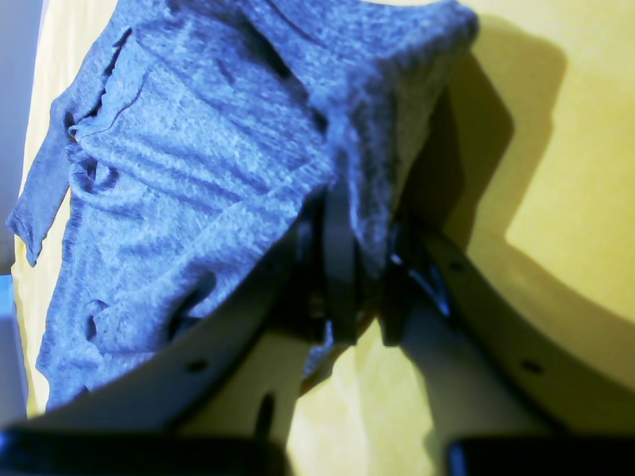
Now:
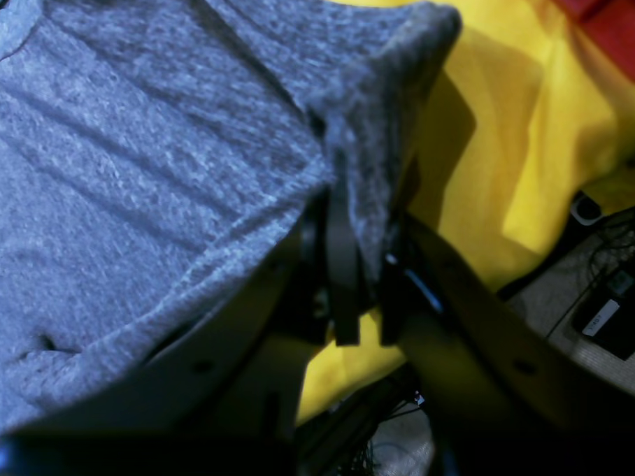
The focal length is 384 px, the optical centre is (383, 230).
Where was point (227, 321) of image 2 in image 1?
on the gripper
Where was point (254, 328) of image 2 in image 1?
on the gripper
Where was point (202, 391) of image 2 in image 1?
on the gripper
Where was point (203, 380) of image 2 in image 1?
on the gripper
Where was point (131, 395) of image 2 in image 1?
on the gripper
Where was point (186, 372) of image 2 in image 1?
on the gripper
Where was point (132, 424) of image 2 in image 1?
on the gripper
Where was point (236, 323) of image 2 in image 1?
on the gripper
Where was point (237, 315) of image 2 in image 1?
on the gripper
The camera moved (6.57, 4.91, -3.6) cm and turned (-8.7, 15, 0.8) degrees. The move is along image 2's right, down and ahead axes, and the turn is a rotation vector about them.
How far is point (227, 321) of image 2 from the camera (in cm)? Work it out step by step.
Same point in image 1: it moves with the camera, so can't triangulate
Depth by eye ≈ 6.7 cm
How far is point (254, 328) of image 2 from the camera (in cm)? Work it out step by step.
Same point in image 1: it moves with the camera, so can't triangulate
Depth by eye ≈ 6.6 cm
